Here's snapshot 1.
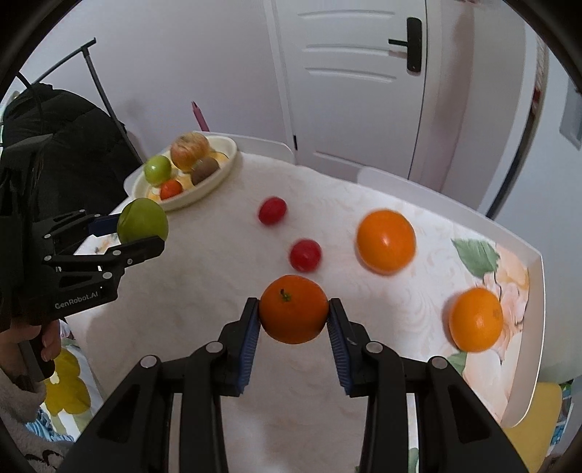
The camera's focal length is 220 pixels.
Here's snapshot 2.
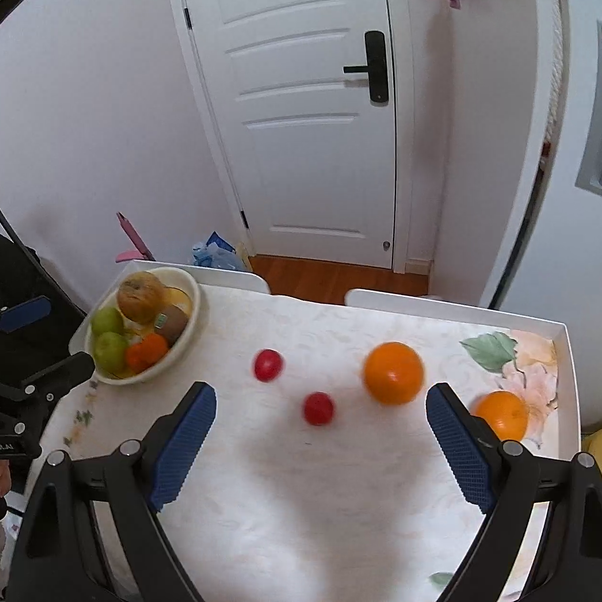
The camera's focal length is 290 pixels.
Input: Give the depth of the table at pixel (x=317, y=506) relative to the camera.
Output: Around 214 millimeters.
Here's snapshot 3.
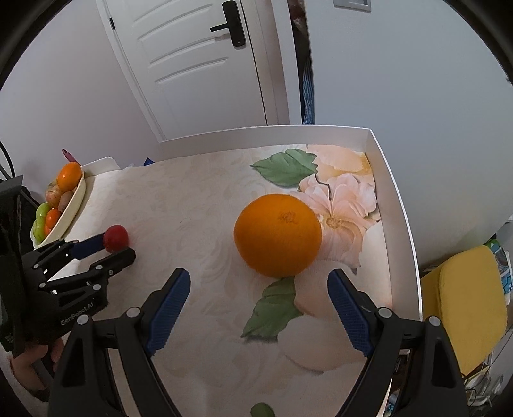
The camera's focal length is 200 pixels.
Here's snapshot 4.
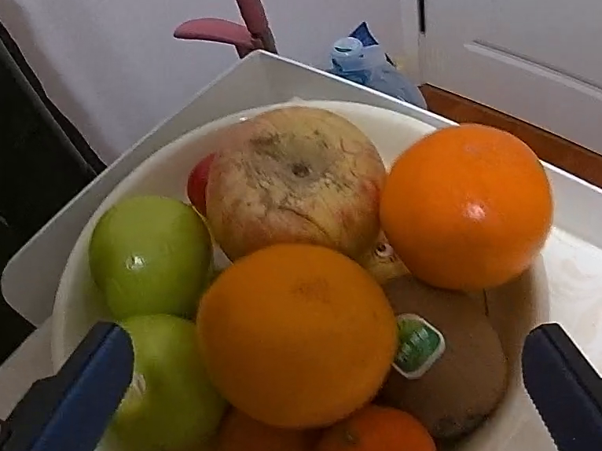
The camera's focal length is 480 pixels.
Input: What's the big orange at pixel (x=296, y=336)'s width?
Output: Around 57 millimeters.
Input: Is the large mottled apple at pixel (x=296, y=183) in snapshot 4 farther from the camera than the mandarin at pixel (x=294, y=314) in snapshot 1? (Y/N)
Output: Y.
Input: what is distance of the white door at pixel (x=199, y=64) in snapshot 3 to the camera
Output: Around 781 millimeters.
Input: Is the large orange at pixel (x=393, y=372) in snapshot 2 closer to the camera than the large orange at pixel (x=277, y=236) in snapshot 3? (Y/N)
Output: N.
